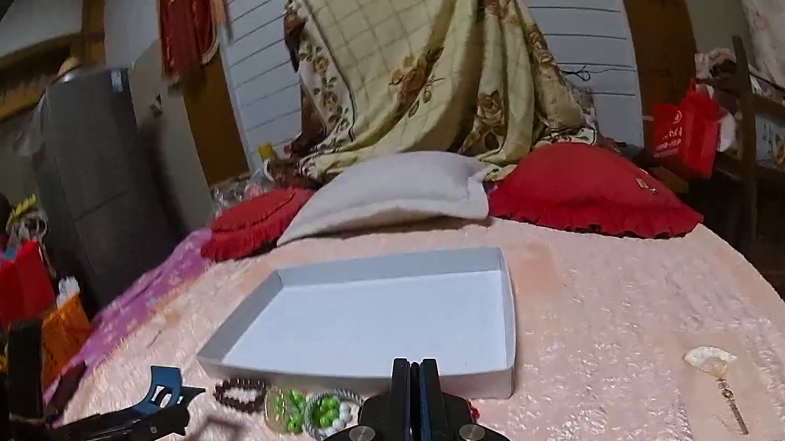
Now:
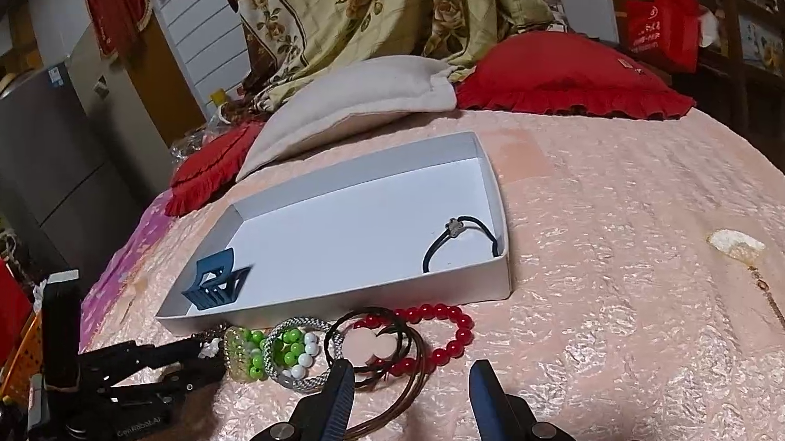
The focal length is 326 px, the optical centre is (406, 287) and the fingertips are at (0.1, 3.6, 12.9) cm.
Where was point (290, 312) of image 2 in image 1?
[327, 383]
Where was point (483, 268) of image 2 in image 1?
[492, 374]
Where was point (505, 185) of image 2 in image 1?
[520, 299]
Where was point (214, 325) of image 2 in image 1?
[252, 378]
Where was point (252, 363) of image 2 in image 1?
[290, 418]
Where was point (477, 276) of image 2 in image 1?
[486, 378]
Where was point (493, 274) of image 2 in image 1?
[499, 378]
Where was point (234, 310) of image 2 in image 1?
[278, 371]
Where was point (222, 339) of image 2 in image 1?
[262, 394]
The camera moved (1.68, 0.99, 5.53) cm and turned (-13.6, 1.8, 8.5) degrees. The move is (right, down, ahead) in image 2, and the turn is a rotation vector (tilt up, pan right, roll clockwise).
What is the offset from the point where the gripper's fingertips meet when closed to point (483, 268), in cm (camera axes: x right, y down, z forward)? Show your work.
In image 1: (492, 374)
Lens distortion: too large to triangulate
Estimated depth ≈ 18.0 cm
Right of the camera = (x - centre x) × depth / focal length = (483 - 406) × 18.0 / 326 = 4.3 cm
Down from the camera = (y - centre y) × depth / focal length = (268 - 287) × 18.0 / 326 = -1.0 cm
Offset = (right, down, depth) - fingertips = (4.3, -1.0, 18.0) - (0.1, 3.6, 12.9) = (4.2, -4.6, 5.1) cm
Is that point where the fingertips would close? no
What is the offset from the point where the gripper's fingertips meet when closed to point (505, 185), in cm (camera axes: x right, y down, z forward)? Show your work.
In image 1: (520, 299)
Lens distortion: too large to triangulate
Estimated depth ≈ 27.6 cm
Right of the camera ≈ 9.0 cm
Down from the camera ≈ -9.2 cm
Offset = (right, down, depth) - fingertips = (9.0, -9.2, 27.6) - (0.1, 3.6, 12.9) = (8.9, -12.8, 14.7) cm
Is that point where the fingertips would close? no
